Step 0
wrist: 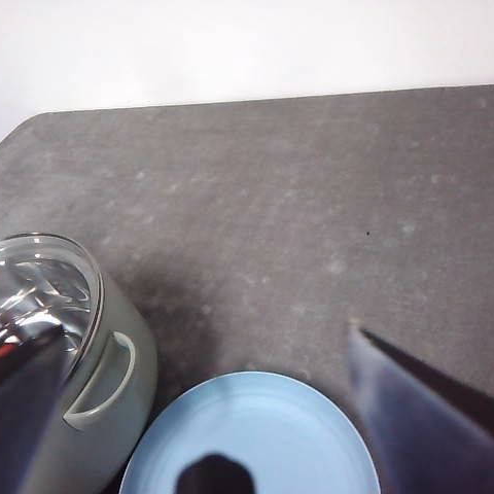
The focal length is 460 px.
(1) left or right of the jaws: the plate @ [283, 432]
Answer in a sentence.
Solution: The plate @ [283, 432] lies to the gripper's right.
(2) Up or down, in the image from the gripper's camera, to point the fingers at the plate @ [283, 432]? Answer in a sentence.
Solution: In the gripper's camera frame, the direction toward the plate @ [283, 432] is down.
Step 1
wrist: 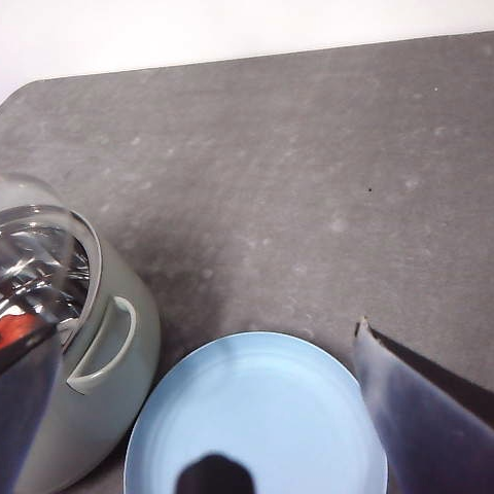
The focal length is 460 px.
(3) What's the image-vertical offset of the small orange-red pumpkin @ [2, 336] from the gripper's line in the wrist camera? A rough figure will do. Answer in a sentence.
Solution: Measured in the wrist cam image, the small orange-red pumpkin @ [2, 336]'s vertical distance from the end effector's aim line is 15 cm down.
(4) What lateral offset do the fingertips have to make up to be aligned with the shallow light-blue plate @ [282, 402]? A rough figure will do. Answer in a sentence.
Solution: I need to move sideways to line up with the shallow light-blue plate @ [282, 402], and the move is 6 cm right.
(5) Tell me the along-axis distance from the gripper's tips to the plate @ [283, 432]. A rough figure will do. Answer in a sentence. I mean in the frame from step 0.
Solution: Projected onto the approach axis, the distance from the fingertips to the plate @ [283, 432] comes to 19 cm.
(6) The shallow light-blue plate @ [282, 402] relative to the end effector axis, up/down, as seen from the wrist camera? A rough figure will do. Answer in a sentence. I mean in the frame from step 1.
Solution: In the gripper's frame, the shallow light-blue plate @ [282, 402] sits relative to its pointing line, up or down, at 19 cm down.
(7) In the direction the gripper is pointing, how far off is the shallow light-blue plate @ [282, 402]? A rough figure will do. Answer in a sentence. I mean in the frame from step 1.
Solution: Projected onto the approach axis, the distance from the fingertips to the shallow light-blue plate @ [282, 402] comes to 20 cm.
